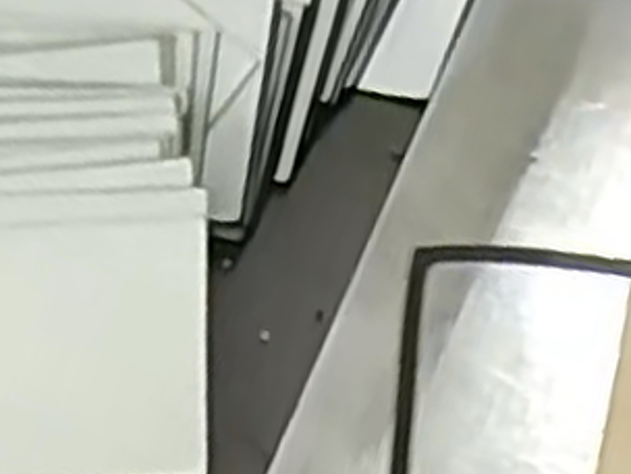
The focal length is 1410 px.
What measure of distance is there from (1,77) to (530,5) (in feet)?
0.64

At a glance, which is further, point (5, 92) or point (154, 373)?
point (5, 92)

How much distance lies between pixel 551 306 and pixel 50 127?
180 millimetres

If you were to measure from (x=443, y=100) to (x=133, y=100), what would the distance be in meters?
0.11

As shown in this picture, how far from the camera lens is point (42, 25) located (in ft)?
1.68

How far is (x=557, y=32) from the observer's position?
1.677 ft

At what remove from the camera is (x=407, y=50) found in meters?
0.55

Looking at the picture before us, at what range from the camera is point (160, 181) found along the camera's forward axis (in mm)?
466

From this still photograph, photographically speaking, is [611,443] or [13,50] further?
[13,50]

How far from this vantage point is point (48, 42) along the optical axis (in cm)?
50.9

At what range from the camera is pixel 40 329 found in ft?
1.52

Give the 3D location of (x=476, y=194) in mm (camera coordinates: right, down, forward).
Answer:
(54, -14, 473)

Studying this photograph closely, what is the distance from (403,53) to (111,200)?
5.72 inches

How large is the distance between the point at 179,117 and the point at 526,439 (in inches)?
6.38

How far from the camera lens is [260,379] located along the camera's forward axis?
469 millimetres

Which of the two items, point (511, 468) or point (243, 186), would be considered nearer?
point (511, 468)

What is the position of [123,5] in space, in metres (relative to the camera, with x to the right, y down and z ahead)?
(-0.069, -0.083, 0.507)

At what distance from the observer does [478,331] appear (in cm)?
44.2

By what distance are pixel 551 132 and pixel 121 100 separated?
0.15m

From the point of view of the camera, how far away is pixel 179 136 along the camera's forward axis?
477 millimetres

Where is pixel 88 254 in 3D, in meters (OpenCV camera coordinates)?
(-0.074, 0.006, 0.464)

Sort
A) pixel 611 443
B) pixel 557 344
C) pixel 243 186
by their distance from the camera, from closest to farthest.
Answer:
pixel 611 443
pixel 557 344
pixel 243 186

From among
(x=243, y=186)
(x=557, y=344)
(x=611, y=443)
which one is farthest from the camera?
(x=243, y=186)
